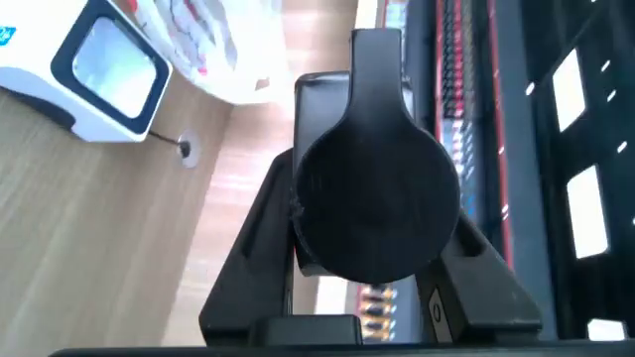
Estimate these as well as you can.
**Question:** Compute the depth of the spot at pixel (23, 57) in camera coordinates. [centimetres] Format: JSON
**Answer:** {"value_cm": 22}

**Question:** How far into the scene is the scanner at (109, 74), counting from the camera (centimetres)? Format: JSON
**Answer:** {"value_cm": 27}

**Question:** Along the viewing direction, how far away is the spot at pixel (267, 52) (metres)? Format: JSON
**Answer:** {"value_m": 0.51}

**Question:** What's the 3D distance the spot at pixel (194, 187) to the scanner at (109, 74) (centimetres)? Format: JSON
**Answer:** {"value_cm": 27}

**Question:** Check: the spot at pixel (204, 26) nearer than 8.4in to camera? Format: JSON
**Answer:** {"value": false}

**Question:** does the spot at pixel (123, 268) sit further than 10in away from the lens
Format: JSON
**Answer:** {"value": true}

